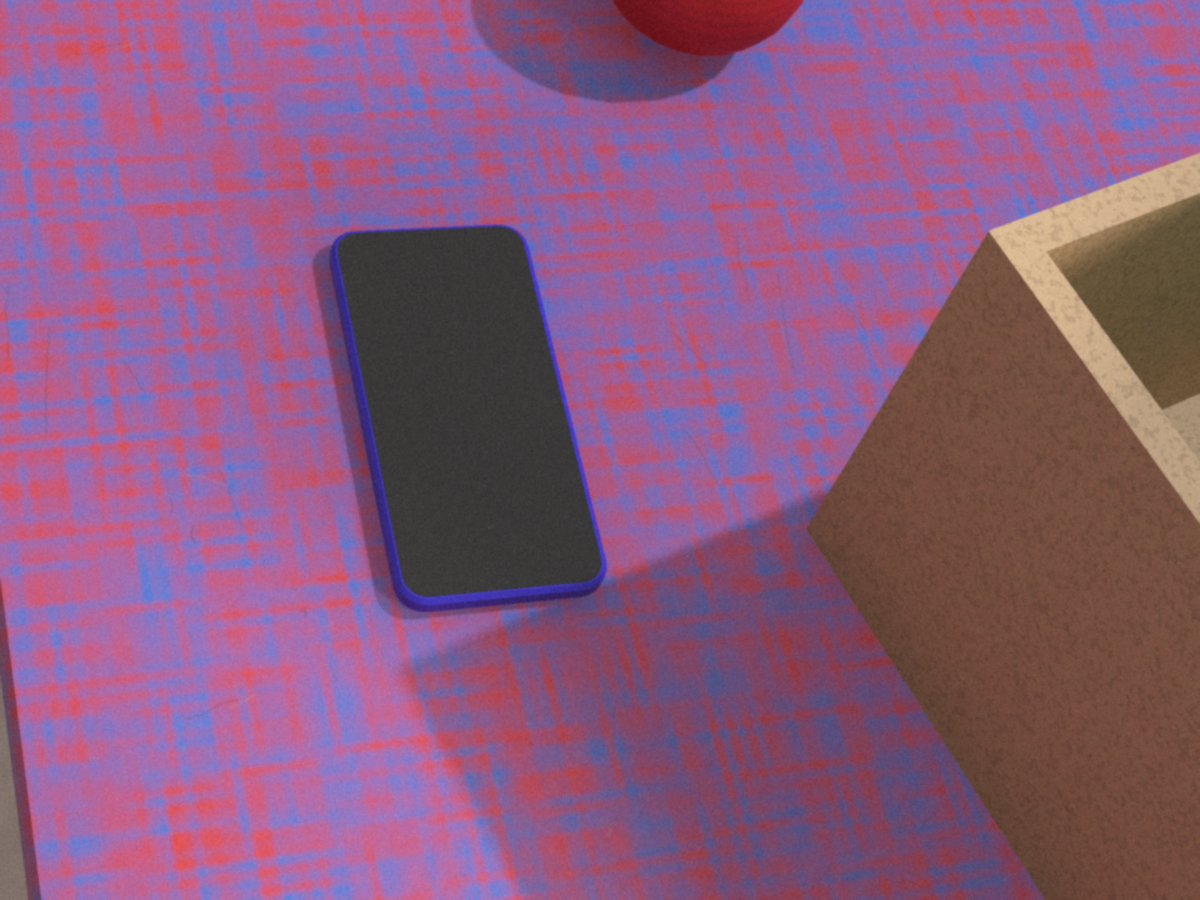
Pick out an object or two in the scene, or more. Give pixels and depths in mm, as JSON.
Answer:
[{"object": "phone", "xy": [464, 418], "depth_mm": 761}]

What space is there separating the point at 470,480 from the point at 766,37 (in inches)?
8.70

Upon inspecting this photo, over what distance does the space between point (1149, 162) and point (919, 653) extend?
0.869 feet

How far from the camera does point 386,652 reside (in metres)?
0.720

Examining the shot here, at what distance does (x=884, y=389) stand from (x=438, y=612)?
189 mm

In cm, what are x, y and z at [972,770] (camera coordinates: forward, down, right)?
(73.8, 10.2, 11.9)

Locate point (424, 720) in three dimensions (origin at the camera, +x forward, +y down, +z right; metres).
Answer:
(0.711, 0.083, -0.054)

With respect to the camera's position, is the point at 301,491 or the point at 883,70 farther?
the point at 883,70

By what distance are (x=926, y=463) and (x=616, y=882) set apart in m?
0.158

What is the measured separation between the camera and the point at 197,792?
0.682 m

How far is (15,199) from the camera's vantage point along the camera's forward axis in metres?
0.776

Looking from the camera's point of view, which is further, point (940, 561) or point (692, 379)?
point (692, 379)

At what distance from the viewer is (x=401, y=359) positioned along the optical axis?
767 millimetres

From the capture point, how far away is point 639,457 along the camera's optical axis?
778 millimetres

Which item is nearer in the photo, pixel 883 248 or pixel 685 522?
pixel 685 522

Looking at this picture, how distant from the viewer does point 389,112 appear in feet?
2.727

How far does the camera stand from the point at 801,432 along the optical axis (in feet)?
2.621

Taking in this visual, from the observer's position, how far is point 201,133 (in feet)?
2.649
